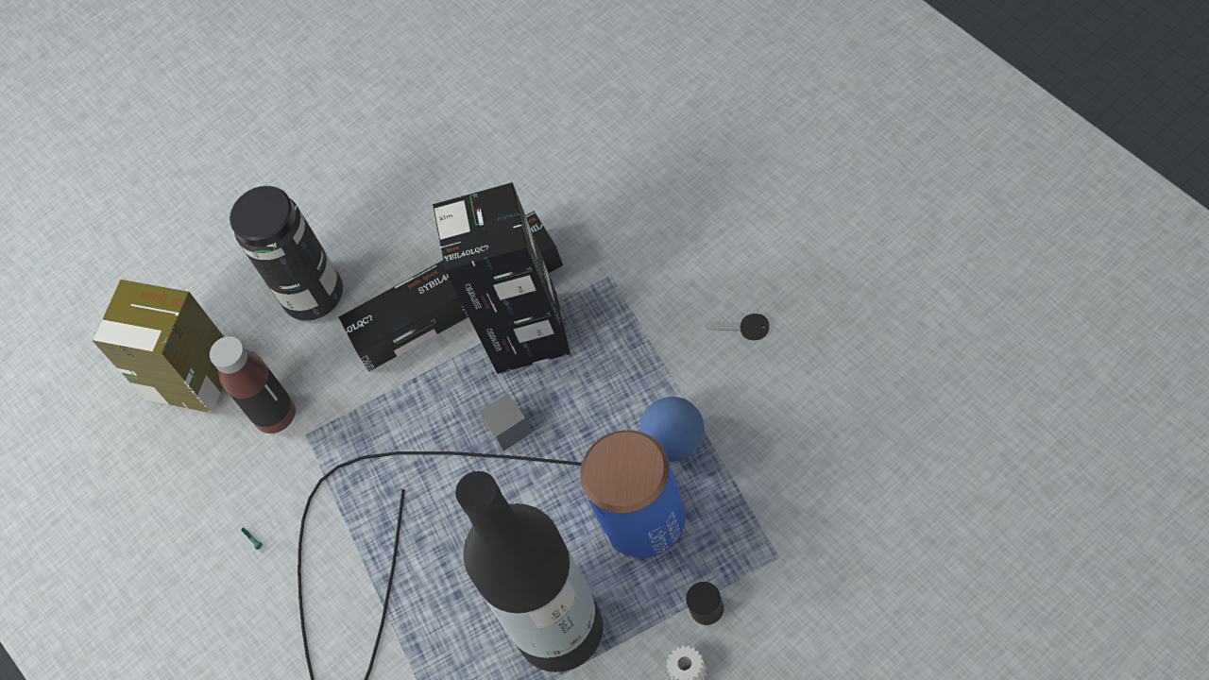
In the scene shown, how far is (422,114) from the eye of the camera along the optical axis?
5.797ft

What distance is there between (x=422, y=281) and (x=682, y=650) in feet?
1.43

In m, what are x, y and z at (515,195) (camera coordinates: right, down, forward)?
(-0.075, -0.121, 1.464)

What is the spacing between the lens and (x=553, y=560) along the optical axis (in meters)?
1.30

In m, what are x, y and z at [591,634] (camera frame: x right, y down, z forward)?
(-0.011, 0.244, 1.441)

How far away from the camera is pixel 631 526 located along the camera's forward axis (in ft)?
4.70

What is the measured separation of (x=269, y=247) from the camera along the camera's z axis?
1554 millimetres

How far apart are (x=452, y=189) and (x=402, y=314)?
0.17 metres

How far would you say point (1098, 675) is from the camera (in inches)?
54.57

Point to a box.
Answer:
(161,345)

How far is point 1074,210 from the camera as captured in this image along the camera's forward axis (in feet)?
5.21

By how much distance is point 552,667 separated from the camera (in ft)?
4.76

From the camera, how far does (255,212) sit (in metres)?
1.55

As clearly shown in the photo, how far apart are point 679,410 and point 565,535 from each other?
0.491ft

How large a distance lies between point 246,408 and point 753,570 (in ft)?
1.57

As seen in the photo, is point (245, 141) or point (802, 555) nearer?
point (802, 555)

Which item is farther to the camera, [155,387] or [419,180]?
[419,180]
